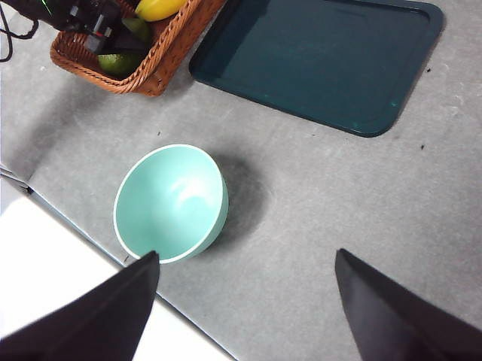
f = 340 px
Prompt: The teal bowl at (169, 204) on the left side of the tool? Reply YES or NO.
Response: YES

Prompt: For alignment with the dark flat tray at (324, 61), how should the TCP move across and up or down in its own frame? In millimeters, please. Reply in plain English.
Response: To center the dark flat tray at (324, 61) on the tool axis, the gripper moves 86 millimeters right and 58 millimeters up.

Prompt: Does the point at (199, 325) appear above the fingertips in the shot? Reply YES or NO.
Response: NO.

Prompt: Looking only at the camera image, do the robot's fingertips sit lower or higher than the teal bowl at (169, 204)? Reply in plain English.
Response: In the camera image, the robot's fingertips appear lower than the teal bowl at (169, 204).

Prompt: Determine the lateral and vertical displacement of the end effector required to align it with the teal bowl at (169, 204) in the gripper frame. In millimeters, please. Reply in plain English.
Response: The sideways and vertical offset from the gripper's axis to the teal bowl at (169, 204) is 88 millimeters left and 93 millimeters down.

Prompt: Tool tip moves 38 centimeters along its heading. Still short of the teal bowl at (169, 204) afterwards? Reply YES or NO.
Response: NO

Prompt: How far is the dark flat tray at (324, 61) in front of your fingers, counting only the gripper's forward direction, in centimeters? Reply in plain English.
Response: Only counting the approach direction, the dark flat tray at (324, 61) is forward of the fingertip plane by 30.1 centimeters.

